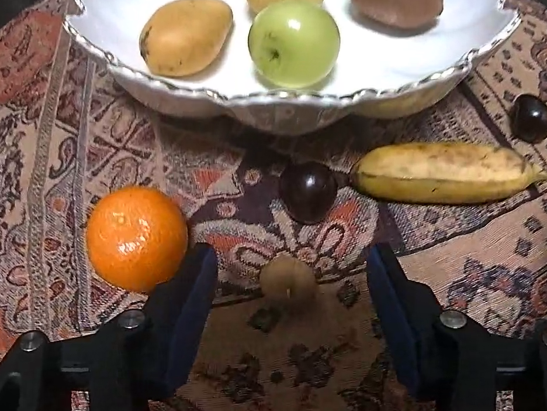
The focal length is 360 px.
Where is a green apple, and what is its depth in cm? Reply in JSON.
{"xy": [294, 40], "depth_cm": 16.9}
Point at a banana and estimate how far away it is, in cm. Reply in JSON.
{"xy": [417, 171], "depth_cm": 15.2}
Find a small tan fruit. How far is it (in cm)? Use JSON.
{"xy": [183, 37], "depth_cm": 17.8}
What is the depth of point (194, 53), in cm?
18.3
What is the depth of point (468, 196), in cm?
15.2
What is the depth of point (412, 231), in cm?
16.0
